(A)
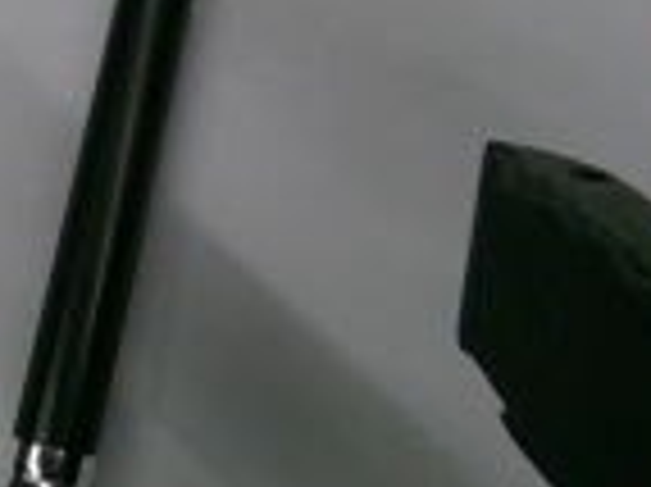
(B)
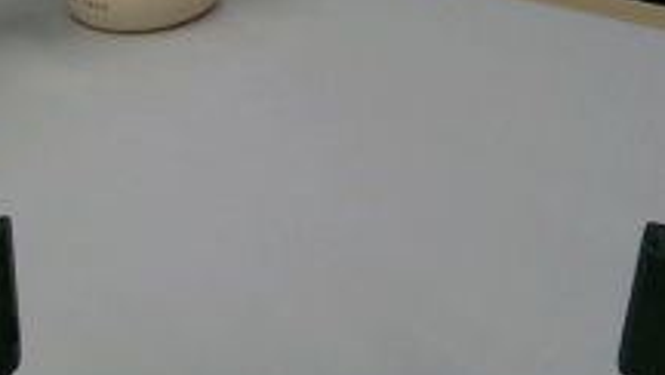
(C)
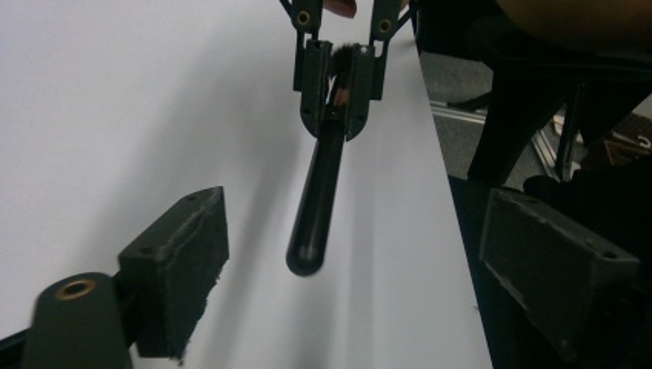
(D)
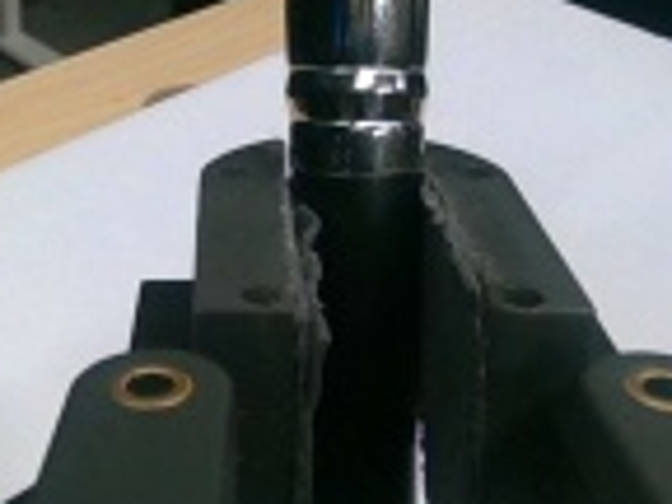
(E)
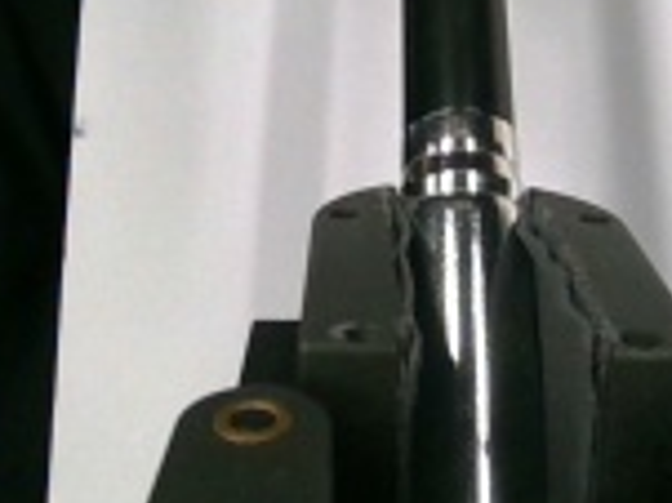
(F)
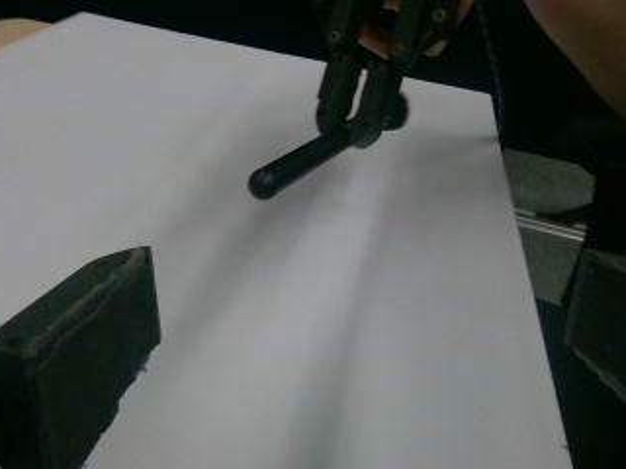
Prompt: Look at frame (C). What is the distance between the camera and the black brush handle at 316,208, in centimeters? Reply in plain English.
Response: The camera is separated from the black brush handle at 316,208 by 10.7 cm.

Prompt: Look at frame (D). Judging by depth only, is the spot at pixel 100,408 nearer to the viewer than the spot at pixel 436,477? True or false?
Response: true

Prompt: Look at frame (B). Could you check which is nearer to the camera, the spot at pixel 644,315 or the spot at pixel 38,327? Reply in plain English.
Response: Of the spot at pixel 38,327 and the spot at pixel 644,315, the one nearer the lens is the spot at pixel 644,315.

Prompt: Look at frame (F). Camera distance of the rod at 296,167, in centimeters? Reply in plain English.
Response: In camera coordinates, the rod at 296,167 has a depth of 16.6 cm.

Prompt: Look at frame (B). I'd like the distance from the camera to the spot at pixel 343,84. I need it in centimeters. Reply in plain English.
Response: The spot at pixel 343,84 lies at roughly 34.8 cm from the camera.

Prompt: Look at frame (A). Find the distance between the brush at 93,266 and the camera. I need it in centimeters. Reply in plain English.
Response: From where the picture was taken, the brush at 93,266 is about 13.9 cm away.

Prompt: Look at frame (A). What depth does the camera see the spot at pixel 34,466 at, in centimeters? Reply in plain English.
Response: From where the picture was taken, the spot at pixel 34,466 is about 13.4 cm away.

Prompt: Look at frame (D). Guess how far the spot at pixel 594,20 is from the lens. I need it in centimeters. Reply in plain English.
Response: The spot at pixel 594,20 is at a depth of 61.4 cm.

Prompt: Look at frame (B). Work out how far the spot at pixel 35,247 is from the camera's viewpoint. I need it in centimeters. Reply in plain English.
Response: The image puts the spot at pixel 35,247 at a depth of 24.4 cm.

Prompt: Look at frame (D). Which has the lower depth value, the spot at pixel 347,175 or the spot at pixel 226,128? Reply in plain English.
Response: Comparing how far the spot at pixel 347,175 and the spot at pixel 226,128 are from the camera, the nearer is the spot at pixel 347,175.

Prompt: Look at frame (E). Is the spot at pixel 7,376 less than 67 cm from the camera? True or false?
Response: true

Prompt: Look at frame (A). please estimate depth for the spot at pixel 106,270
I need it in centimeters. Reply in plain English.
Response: From the lens, the spot at pixel 106,270 is about 13.9 cm away.

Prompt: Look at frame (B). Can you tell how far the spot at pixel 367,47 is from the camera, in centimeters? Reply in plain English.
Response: The range from the camera to the spot at pixel 367,47 is 38.3 cm.

